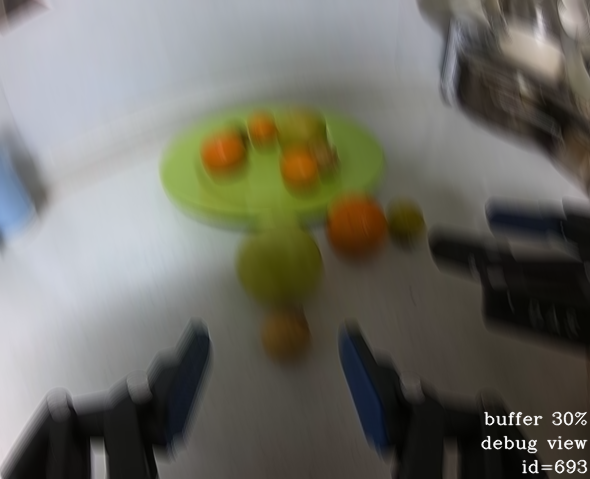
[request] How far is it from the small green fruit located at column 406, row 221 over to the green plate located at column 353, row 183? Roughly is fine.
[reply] 61 millimeters
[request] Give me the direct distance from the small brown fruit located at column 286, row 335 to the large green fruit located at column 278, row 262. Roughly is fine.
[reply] 38 millimeters
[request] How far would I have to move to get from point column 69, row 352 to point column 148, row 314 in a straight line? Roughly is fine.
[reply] 69 millimeters
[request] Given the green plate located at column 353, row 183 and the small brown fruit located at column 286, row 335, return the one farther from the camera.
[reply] The green plate
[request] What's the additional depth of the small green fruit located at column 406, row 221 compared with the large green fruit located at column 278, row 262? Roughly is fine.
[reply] 53 millimeters
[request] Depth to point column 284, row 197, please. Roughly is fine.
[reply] 244 millimeters
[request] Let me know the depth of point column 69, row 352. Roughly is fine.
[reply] 145 millimeters
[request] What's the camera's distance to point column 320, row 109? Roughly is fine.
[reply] 409 millimeters
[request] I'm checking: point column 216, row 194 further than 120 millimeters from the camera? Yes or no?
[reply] Yes
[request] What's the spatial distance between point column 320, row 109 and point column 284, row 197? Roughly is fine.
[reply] 236 millimeters
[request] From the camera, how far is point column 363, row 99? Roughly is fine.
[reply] 439 millimeters
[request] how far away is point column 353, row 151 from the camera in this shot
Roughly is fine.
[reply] 287 millimeters
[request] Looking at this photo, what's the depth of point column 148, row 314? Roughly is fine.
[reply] 171 millimeters
